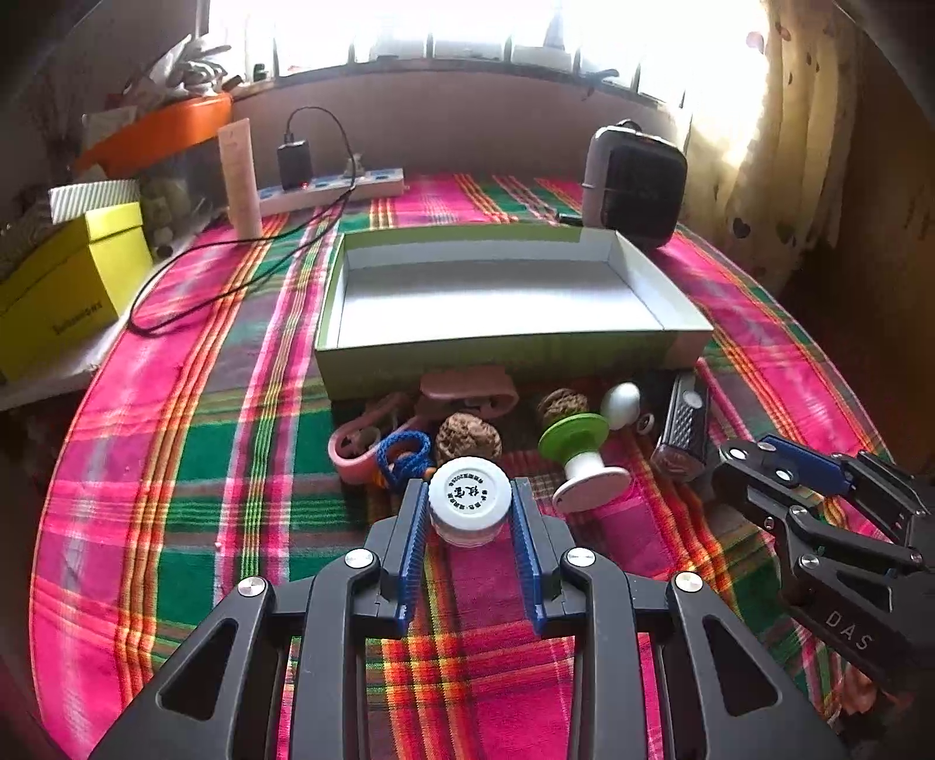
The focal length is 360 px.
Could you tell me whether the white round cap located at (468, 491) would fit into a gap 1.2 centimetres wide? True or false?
False.
